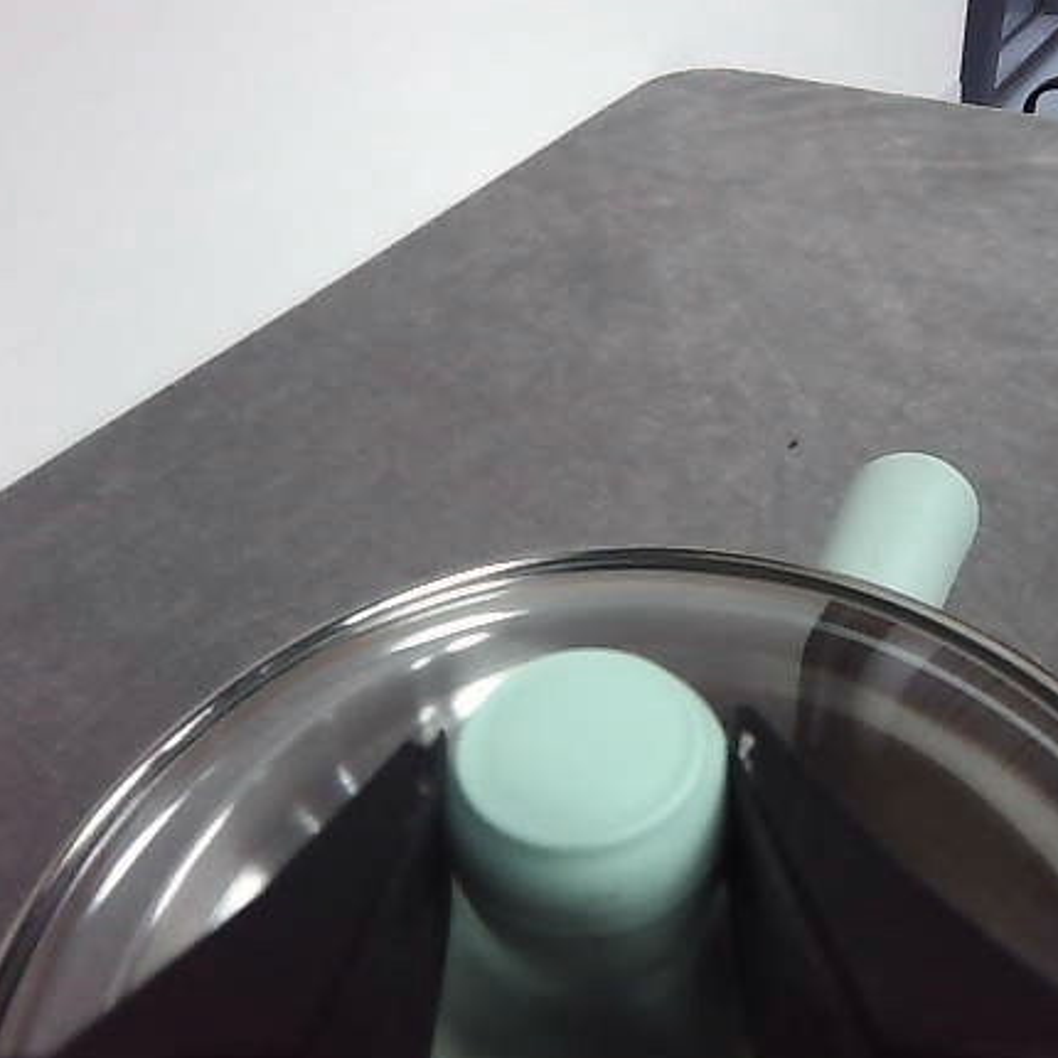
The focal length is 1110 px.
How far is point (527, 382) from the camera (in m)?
0.531
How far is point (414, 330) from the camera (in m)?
0.576
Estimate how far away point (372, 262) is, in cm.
63.9
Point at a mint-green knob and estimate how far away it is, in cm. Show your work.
Position in the image: (586, 778)
Edges: (586, 650), (586, 936)
Span in the image = 936 - 650 = 286 px
Real span ≈ 3.1 cm
Distance = focal length * real span / span in the image = 1110 * 3.1 / 286 = 12.0 cm
